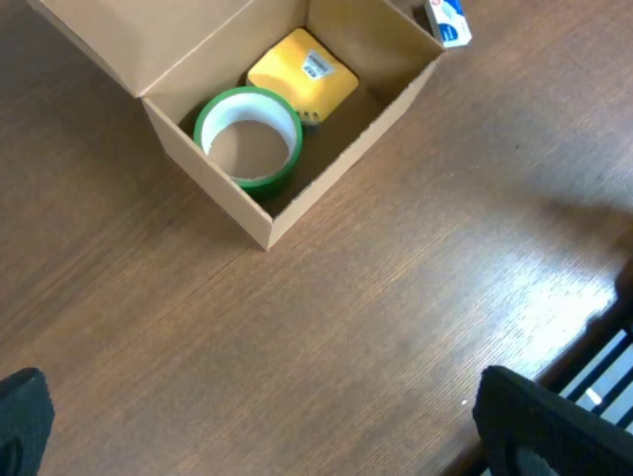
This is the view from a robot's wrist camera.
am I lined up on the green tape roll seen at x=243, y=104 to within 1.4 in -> Yes
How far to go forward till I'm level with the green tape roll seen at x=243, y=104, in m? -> 0.328 m
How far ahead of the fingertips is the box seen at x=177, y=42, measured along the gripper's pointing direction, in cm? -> 28.4 cm
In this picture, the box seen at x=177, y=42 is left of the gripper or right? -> Left
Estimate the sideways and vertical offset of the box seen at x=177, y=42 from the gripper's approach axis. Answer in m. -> Left 0.069 m, up 0.057 m
